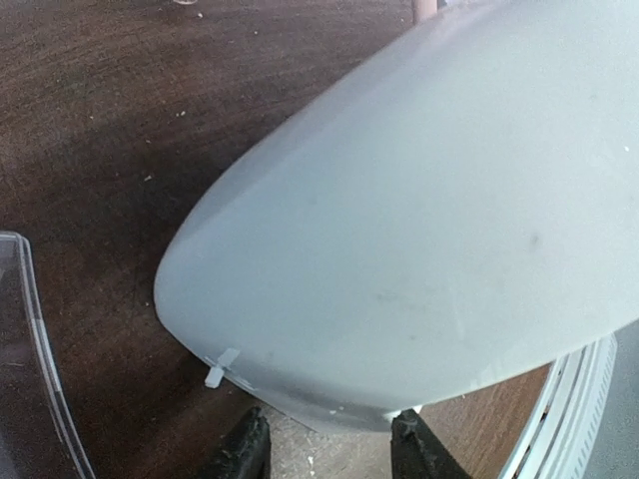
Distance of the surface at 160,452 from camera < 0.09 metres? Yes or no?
No
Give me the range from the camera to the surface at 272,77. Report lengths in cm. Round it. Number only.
21
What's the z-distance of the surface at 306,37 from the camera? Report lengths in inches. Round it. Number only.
10
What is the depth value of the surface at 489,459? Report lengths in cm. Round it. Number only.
18
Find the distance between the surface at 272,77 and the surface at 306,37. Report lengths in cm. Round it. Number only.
7
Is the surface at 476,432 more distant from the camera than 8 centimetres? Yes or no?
Yes
